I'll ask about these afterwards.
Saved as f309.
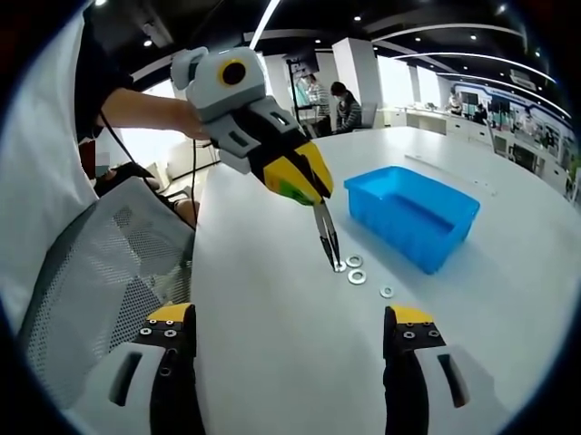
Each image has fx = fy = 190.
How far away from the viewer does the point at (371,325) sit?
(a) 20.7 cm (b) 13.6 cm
(b)

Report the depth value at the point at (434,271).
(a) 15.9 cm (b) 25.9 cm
(a)

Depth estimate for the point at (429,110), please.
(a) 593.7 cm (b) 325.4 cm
(b)

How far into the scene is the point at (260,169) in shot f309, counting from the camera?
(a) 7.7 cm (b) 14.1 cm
(b)

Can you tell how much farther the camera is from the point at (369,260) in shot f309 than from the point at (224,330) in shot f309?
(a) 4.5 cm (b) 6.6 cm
(a)

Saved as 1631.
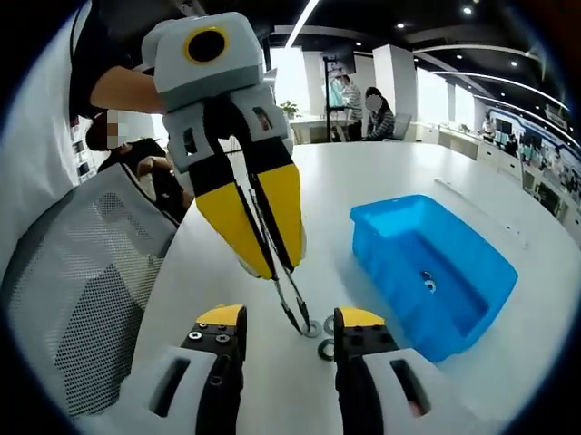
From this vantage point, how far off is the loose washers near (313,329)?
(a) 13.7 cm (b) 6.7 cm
(a)

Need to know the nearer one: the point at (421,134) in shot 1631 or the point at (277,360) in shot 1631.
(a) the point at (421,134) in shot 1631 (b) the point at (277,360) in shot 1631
(b)

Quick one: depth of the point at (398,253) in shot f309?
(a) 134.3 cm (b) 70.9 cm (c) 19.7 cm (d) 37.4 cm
(c)

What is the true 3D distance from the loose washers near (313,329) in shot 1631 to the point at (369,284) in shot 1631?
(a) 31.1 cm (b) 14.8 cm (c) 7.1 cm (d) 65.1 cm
(c)

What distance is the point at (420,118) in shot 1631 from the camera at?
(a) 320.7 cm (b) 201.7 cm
(a)

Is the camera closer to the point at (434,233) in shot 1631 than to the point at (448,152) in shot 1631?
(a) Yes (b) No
(a)

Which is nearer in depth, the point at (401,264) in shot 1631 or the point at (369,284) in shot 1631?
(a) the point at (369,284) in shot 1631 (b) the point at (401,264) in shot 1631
(b)

